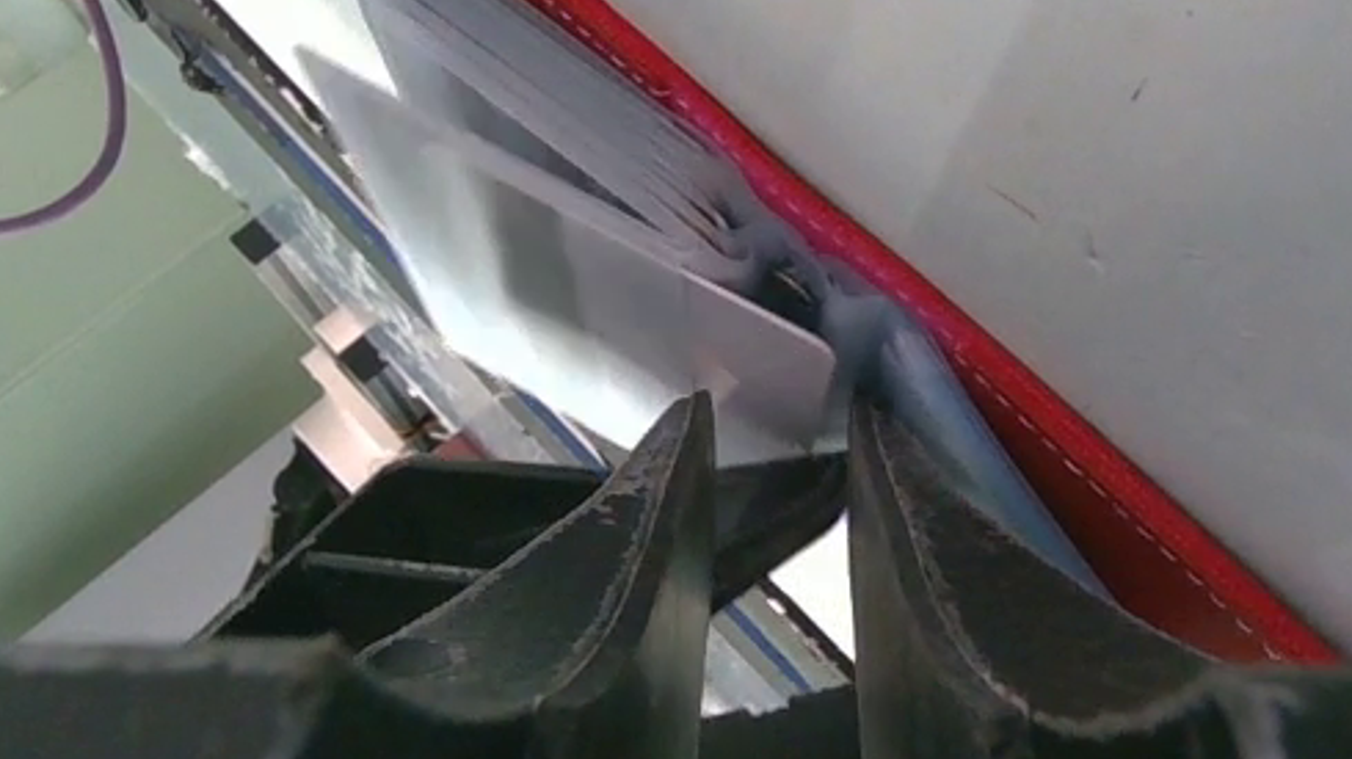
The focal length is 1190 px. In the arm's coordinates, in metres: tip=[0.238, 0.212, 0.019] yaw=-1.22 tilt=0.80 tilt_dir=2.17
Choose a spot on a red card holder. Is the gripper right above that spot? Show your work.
Red card holder: pixel (1176, 575)
Spot straight below the gripper: (781, 419)
Error right in the image ≈ 0.046 m
Error up in the image ≈ 0.025 m (as if seen from straight overhead; perspective puts the point's pixel below the landing spot)
Image right, in the arm's axes = (cos(yaw), sin(yaw)) = (cos(-1.22), sin(-1.22)) = (0.344, -0.939)
Image up, in the arm's axes = (-sin(yaw), cos(yaw)) = (0.939, 0.344)
Move = error right · image right + error up · image up = 0.046 · (0.344, -0.939) + 0.025 · (0.939, 0.344) = (0.039, -0.035) m
New position = tip + move = (0.238, 0.212) + (0.039, -0.035) = (0.277, 0.177) m
Distance to move = √(0.039² + (-0.035)²) = 0.052 m
Lined up (within 0.02 m)? 0.052 ≥ 0.02, so no
